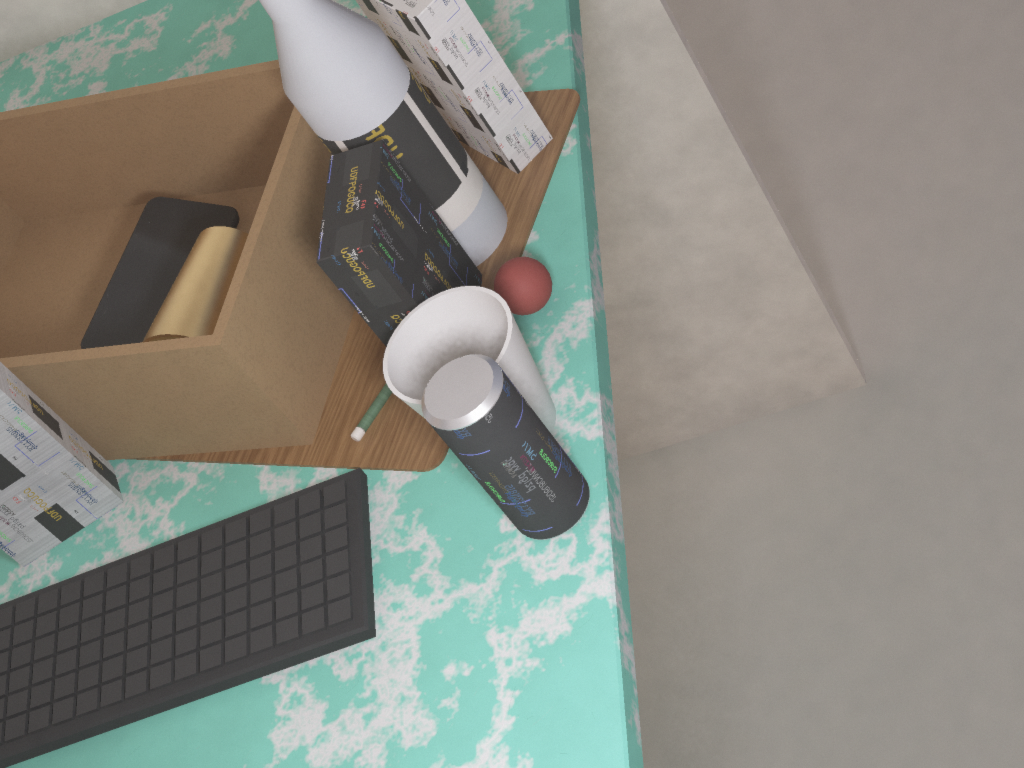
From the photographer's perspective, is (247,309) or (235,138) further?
(235,138)

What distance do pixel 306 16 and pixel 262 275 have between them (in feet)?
0.60

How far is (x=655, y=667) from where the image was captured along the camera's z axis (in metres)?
2.17

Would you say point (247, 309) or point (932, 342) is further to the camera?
point (932, 342)

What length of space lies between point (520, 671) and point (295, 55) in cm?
41.5

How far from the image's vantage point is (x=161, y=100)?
58.80 inches

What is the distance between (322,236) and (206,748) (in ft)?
1.09

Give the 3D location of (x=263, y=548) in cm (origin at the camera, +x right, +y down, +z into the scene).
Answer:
(-16.5, 10.9, 131.0)

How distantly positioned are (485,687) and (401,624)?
3.32 inches

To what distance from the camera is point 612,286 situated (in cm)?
212.4

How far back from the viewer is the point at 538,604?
120.4 cm

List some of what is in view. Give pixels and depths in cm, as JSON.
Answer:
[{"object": "keyboard", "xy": [187, 618], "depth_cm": 130.4}, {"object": "box", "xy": [385, 239], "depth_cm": 125.2}]

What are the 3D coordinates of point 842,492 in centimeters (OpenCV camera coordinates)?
(36.8, 12.1, 219.7)

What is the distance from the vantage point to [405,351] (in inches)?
49.72

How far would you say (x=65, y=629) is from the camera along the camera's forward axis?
135.3 cm

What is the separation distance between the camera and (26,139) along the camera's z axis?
1.57 meters

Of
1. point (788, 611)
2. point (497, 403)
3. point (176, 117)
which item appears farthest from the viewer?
point (788, 611)

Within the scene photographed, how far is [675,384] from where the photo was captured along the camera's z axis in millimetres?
2256
